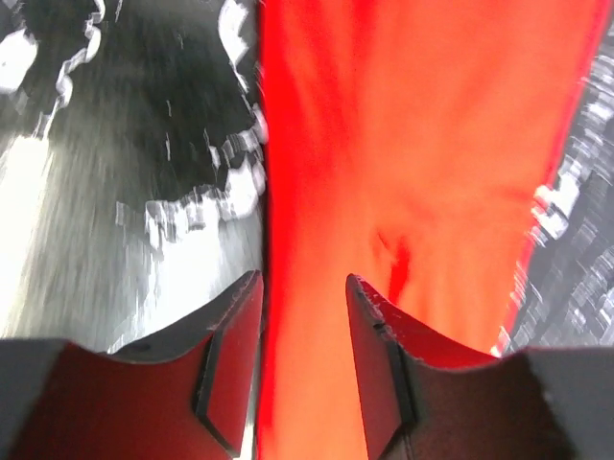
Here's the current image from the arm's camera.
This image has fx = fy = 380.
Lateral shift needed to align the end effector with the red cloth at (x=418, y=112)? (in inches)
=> 2.8 inches right
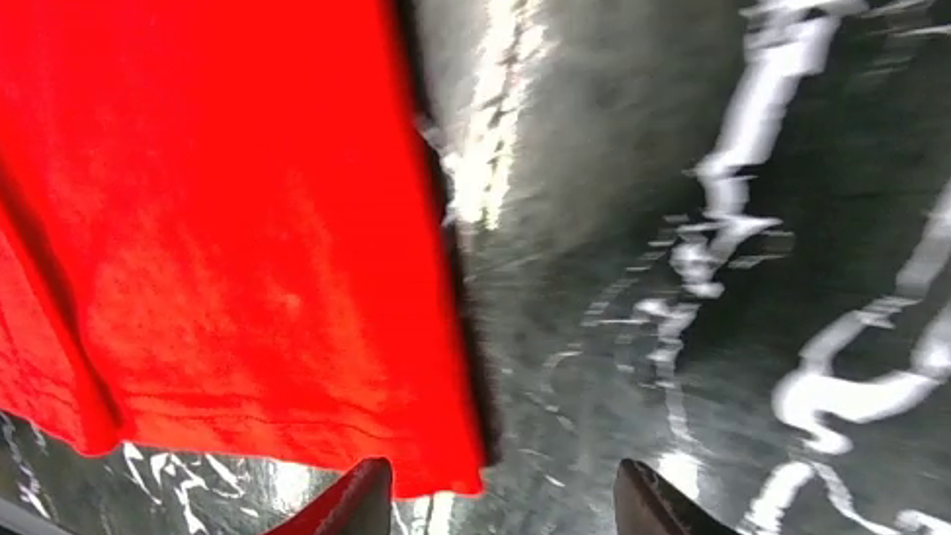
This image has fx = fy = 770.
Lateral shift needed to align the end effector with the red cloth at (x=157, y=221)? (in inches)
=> 3.3 inches left
